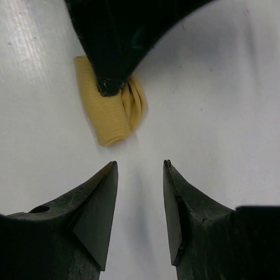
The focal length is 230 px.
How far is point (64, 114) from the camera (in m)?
0.210
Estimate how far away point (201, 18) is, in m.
0.216
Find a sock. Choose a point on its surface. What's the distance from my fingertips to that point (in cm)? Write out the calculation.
Where the fingertips would meet: pixel (139, 167), depth ~ 14.9 cm
Sock: pixel (110, 120), depth ~ 19.3 cm
Ahead = object depth - fingertip depth = 19.3 - 14.9 = 4.4 cm
Right of the fingertips ~ -2.6 cm
Down from the fingertips ~ -3.4 cm
Distance = sqrt(ahead**2 + right**2 + down**2) = sqrt(4.4**2 + (-2.6)**2 + (-3.4)**2) = 6.1 cm
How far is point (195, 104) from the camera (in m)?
0.229
